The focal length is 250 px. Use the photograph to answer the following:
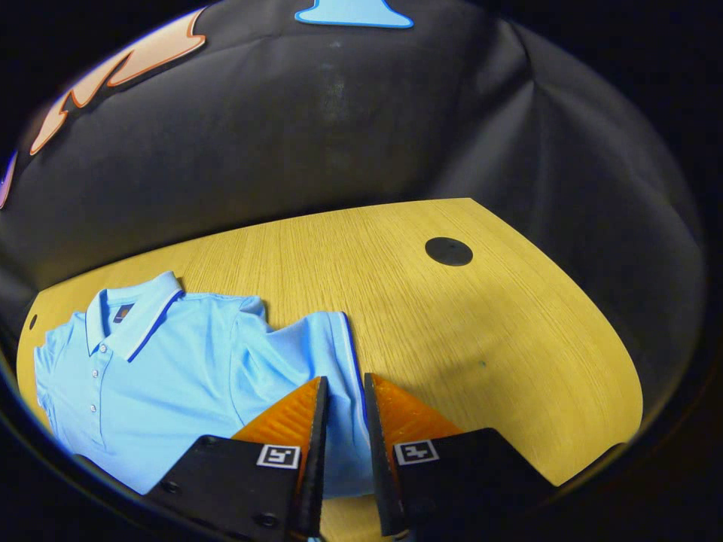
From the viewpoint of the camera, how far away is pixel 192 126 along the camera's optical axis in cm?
18.0

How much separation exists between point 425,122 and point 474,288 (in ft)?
0.91

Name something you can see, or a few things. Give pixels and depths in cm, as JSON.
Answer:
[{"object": "light blue polo shirt", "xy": [163, 376], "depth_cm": 12.7}]

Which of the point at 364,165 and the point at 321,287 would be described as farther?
the point at 364,165

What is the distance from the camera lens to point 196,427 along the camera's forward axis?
0.10m

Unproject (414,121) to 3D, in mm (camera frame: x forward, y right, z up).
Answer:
(276, 81, 243)

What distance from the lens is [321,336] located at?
0.16 m

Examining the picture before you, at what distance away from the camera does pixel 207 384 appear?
131 mm

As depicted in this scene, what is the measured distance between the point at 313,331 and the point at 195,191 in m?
0.26

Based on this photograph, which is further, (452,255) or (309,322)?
(452,255)

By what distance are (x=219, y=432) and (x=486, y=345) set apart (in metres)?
0.20

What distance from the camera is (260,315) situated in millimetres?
180

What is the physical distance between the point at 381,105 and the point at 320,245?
23.0 cm

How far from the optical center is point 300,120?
23.1 cm

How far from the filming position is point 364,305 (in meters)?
0.19

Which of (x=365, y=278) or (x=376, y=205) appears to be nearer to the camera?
(x=365, y=278)

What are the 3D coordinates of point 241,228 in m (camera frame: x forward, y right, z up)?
(0.295, -0.163, 0.068)

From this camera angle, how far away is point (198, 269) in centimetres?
22.9
